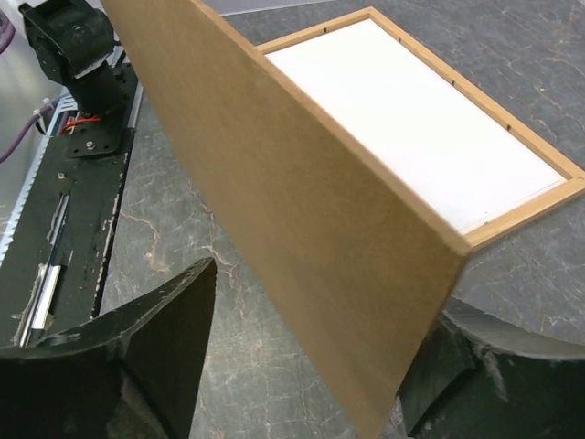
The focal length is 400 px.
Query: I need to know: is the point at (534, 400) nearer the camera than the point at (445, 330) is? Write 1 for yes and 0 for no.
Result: 1
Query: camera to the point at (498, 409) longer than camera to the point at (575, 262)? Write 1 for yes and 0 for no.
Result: 0
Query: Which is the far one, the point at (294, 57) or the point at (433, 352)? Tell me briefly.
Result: The more distant is the point at (294, 57).
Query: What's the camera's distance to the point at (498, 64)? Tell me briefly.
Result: I'd say 551 mm.
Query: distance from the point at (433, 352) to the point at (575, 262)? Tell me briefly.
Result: I get 374 mm.
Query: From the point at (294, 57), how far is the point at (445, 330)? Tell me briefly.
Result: It comes to 591 mm.
